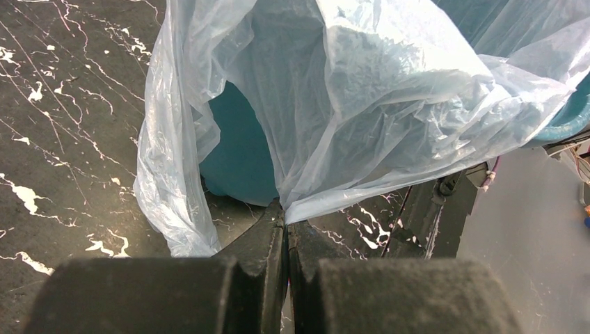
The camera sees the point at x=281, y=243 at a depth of 0.10 m.
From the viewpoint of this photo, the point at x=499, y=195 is 0.57 m away.
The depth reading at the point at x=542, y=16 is 0.12 m.
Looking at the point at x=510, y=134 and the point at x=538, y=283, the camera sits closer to the point at x=510, y=134.
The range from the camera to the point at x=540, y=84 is 0.10 m.
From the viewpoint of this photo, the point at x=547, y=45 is 0.11 m away.
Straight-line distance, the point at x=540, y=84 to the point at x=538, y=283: 0.63 m.
